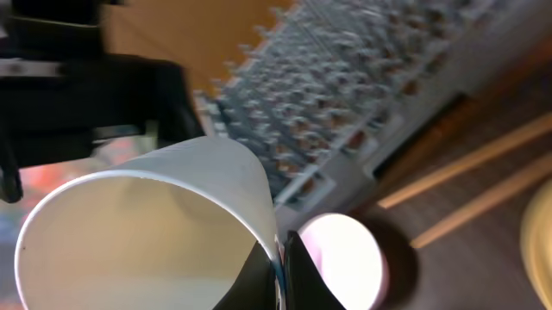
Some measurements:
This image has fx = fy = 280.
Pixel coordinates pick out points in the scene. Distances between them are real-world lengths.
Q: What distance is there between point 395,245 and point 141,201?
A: 0.299 meters
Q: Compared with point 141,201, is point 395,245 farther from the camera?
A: yes
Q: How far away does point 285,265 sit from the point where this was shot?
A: 0.073 meters
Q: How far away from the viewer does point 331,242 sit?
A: 0.366 meters
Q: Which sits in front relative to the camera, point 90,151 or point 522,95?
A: point 90,151
